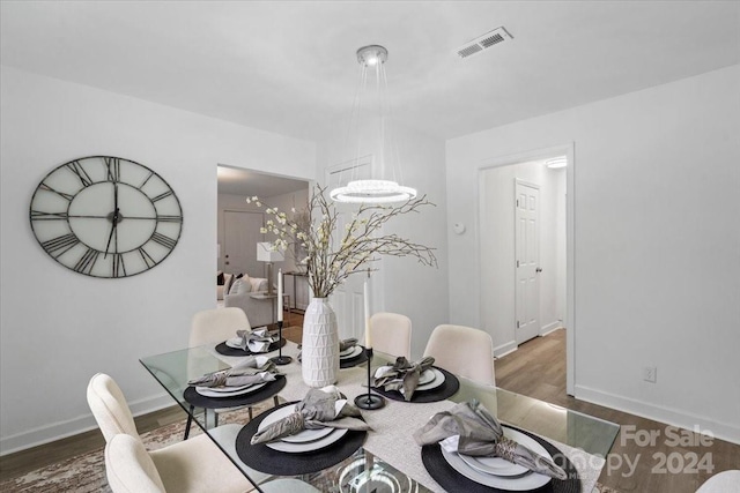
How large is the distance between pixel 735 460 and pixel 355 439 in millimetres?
2569

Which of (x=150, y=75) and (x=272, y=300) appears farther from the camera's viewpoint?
(x=272, y=300)

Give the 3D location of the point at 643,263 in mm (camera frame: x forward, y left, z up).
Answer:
(2613, -2074, -132)

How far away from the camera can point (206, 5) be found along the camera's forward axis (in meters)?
1.65

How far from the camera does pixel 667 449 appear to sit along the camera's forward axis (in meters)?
2.20

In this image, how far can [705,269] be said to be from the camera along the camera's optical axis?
93.0 inches

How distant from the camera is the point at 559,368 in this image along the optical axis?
3.49 metres

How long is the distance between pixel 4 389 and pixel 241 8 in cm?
269

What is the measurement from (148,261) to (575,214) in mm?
3512

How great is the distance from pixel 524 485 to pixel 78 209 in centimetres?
302

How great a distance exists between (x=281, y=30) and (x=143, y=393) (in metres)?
2.76

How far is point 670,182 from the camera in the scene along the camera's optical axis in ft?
8.17

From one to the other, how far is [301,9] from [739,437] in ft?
12.0

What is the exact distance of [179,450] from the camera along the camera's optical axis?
137 centimetres

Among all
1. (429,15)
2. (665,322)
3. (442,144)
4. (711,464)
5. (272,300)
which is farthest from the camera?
(272,300)

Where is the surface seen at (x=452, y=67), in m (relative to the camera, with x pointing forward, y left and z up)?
(2.25, -0.54, 1.17)

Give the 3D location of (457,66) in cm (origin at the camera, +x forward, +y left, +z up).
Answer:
(224, -57, 117)

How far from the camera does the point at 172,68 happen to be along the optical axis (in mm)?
2219

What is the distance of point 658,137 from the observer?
253 centimetres

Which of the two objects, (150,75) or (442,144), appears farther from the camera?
(442,144)

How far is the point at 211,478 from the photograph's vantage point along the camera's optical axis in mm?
1250

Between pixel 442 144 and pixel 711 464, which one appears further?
pixel 442 144

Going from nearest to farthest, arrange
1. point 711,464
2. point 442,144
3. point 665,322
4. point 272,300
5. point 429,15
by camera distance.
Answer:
point 429,15
point 711,464
point 665,322
point 442,144
point 272,300
